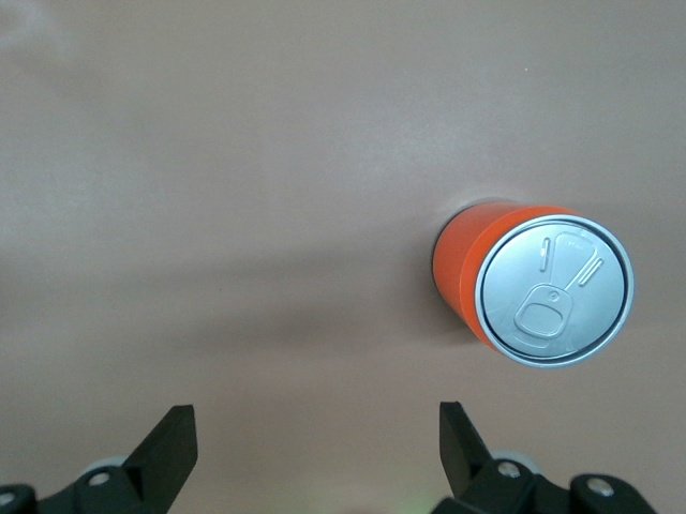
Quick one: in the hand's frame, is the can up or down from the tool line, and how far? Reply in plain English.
From the hand camera's perspective, the can is offset from the gripper centerline by 8 millimeters up.
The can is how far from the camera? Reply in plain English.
The can sits 433 millimeters from the camera.
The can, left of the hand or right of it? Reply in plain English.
Measured against the claw, the can lies right.
